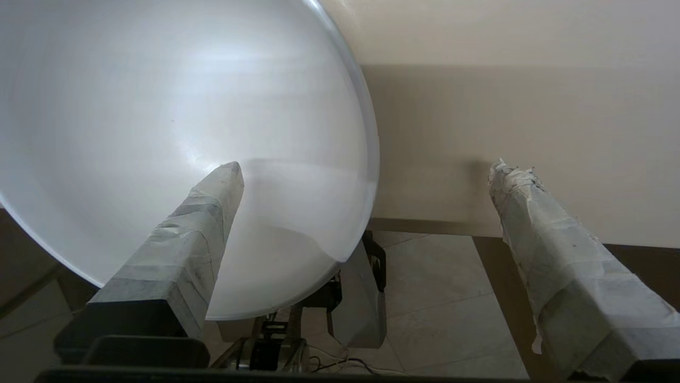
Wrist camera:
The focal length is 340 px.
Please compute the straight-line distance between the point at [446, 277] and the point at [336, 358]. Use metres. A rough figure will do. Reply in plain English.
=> Straight-line distance, the point at [446, 277] to the point at [336, 358]: 0.66 m.
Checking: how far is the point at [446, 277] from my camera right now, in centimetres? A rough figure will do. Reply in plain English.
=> The camera sees the point at [446, 277] at a depth of 133 cm.
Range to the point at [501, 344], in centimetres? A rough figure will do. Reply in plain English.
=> The point at [501, 344] appears at a camera distance of 146 cm.
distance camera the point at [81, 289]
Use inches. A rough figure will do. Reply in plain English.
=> The z-distance from the camera to the point at [81, 289] is 58 in.
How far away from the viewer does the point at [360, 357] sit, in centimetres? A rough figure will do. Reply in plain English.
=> From the viewpoint of this photo, the point at [360, 357] is 158 cm away.
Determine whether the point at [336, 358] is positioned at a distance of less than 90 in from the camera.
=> Yes
